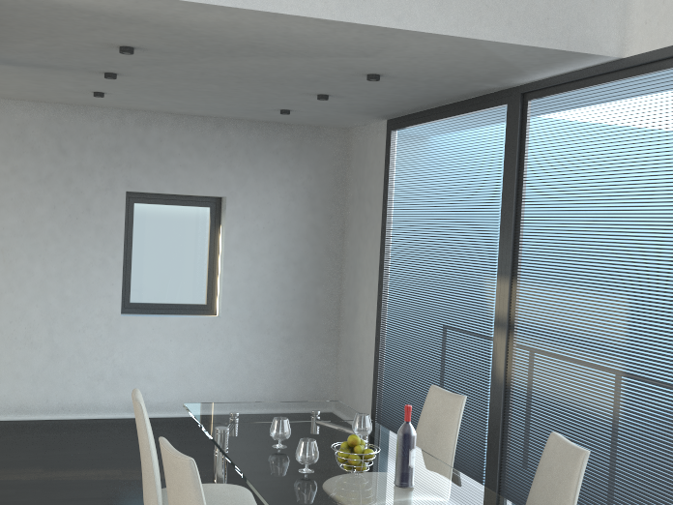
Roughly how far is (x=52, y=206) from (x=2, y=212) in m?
0.41

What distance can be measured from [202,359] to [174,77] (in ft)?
9.77

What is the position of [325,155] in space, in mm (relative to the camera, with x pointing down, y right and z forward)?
(-910, -107, 8050)

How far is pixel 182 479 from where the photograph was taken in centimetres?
289

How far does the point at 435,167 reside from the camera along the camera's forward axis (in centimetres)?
643

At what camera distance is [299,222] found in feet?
26.2

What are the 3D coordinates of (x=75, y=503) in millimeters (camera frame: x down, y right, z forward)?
(1535, -1594, 5163)

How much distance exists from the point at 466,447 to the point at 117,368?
3.27m

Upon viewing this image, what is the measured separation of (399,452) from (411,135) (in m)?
3.85

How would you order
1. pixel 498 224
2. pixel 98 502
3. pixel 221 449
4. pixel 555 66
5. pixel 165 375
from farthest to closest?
1. pixel 165 375
2. pixel 498 224
3. pixel 98 502
4. pixel 555 66
5. pixel 221 449

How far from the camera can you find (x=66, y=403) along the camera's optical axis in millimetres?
7320

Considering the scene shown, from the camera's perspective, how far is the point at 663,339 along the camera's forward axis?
411cm

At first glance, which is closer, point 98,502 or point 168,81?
point 98,502

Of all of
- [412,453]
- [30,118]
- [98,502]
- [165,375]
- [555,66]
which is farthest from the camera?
[165,375]

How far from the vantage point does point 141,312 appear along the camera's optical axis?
7714mm

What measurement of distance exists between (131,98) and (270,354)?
269 centimetres

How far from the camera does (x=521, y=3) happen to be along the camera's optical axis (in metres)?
4.25

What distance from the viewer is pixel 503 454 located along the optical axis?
5.37m

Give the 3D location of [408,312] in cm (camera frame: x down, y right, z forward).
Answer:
(47, 56, 674)

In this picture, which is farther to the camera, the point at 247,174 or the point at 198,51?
the point at 247,174

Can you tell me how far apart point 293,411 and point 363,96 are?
243 cm

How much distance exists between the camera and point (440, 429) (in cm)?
431

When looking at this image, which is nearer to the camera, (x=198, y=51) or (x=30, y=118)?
(x=198, y=51)
